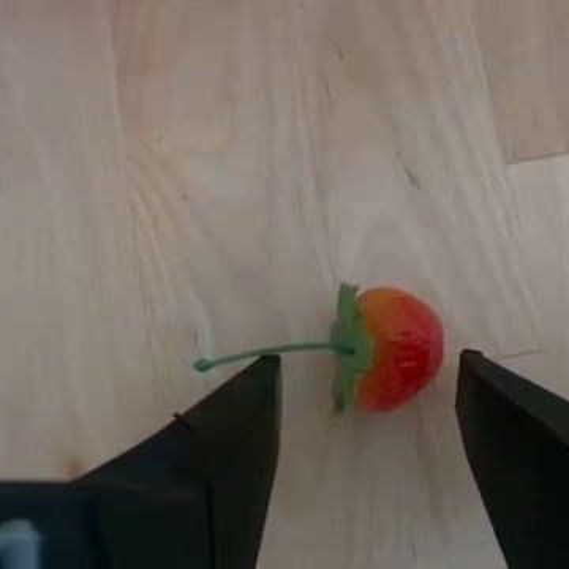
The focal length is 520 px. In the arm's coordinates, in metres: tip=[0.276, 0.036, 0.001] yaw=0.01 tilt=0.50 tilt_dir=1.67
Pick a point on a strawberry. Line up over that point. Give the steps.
Strawberry: at (384, 342)
Going straight down, the gripper lands at: (367, 373)
Error right in the image ≈ 0.003 m
Error up in the image ≈ 0.006 m
Image right, in the arm's axes = (cos(yaw), sin(yaw)) = (cos(0.01), sin(0.01)) = (1.000, 0.010)
Image up, in the arm's axes = (-sin(yaw), cos(yaw)) = (-0.010, 1.000)
Move = error right * image right + error up * image up = 0.003 * (1.000, 0.010) + 0.006 * (-0.010, 1.000) = (0.003, 0.006) m
Target = tip + move = (0.276, 0.036) + (0.003, 0.006) = (0.279, 0.042) m
Length of the move = sqrt(0.003^2 + 0.006^2) = 0.007 m
Lined up before moving (within 0.02 m)? 0.007 < 0.02, so yes
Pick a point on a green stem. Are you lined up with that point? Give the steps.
Green stem: at (310, 346)
Going straight down, the gripper lands at: (367, 373)
Error right in the image ≈ -0.013 m
Error up in the image ≈ 0.006 m
Image right, in the arm's axes = (cos(yaw), sin(yaw)) = (cos(0.01), sin(0.01)) = (1.000, 0.010)
Image up, in the arm's axes = (-sin(yaw), cos(yaw)) = (-0.010, 1.000)
Move = error right * image right + error up * image up = -0.013 * (1.000, 0.010) + 0.006 * (-0.010, 1.000) = (-0.013, 0.006) m
Target = tip + move = (0.276, 0.036) + (-0.013, 0.006) = (0.263, 0.042) m
Length of the move = sqrt((-0.013)^2 + 0.006^2) = 0.014 m
Lined up (within 0.02 m)? 0.014 < 0.02, so yes
